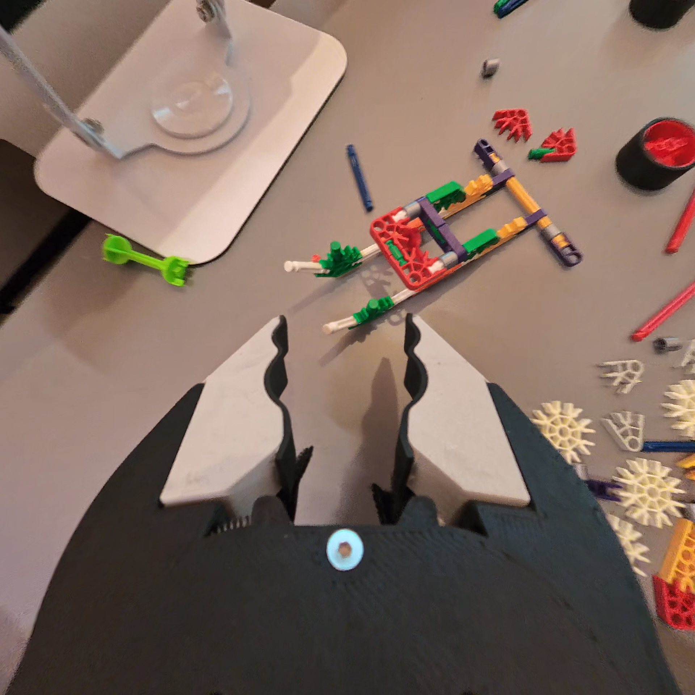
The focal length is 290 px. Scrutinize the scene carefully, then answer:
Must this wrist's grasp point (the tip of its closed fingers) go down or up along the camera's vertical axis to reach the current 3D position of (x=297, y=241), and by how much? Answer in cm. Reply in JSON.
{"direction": "up", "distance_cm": 6.2}

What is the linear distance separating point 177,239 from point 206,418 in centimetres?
18.3

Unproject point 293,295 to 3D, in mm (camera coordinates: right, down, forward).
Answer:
(-38, -36, 205)

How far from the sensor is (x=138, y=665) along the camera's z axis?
0.04m

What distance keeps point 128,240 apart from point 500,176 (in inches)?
10.79

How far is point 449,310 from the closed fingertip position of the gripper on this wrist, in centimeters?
8.7

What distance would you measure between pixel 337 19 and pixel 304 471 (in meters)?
0.36

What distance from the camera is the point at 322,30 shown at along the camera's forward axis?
0.810ft

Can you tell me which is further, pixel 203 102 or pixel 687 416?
pixel 203 102

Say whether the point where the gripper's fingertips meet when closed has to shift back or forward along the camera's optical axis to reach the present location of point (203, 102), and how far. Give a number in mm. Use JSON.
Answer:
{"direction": "forward", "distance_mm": 70}

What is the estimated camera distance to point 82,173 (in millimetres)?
220

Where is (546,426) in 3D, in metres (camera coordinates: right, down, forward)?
(0.124, 0.049, 0.182)

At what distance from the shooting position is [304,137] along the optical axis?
22.8 centimetres

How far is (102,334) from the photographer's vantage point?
200 millimetres

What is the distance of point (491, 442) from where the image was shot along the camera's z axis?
0.07 meters

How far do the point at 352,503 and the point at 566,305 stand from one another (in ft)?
0.64

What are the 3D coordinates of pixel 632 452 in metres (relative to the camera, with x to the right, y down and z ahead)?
(0.178, 0.065, 0.182)

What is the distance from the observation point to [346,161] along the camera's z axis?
224mm

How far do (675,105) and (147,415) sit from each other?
17.83 inches

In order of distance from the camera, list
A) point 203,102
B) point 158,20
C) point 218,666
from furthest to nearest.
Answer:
point 158,20, point 203,102, point 218,666

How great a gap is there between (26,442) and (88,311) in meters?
0.09

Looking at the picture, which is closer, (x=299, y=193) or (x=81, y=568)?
(x=81, y=568)

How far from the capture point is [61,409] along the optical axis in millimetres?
191

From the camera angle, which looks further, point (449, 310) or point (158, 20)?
point (158, 20)

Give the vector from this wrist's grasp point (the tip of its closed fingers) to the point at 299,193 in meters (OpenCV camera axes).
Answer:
(-0.036, -0.101, 0.068)

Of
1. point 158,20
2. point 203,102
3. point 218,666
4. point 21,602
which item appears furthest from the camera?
point 158,20

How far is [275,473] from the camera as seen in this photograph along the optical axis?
0.07 m
